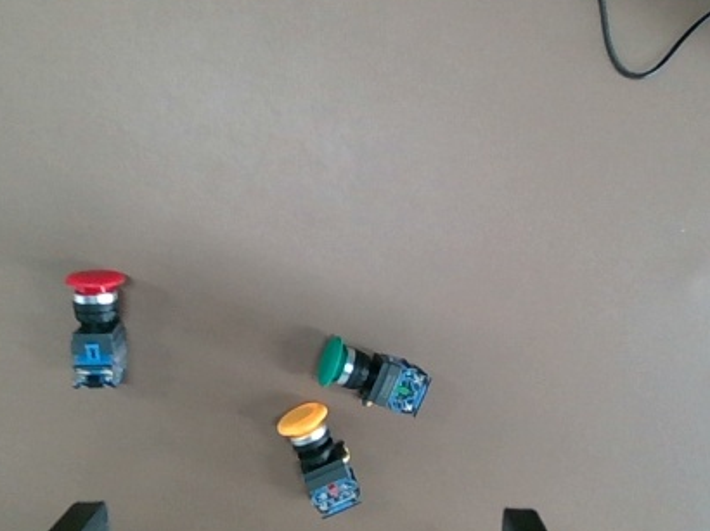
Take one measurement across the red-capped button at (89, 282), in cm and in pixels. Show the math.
Real size ~ 3.6 cm
Endpoints: (66, 282), (123, 282)
Apparent size = 123 - 66 = 57 px
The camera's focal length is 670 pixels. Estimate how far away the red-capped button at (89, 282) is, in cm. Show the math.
Depth = focal length * real size / apparent size = 670 * 3.6 / 57 = 42.3 cm
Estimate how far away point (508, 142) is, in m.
0.507
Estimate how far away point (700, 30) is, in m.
0.516
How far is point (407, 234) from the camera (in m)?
0.507
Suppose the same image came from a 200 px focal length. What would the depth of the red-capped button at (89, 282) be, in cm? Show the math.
Depth = focal length * real size / apparent size = 200 * 3.6 / 57 = 12.6 cm
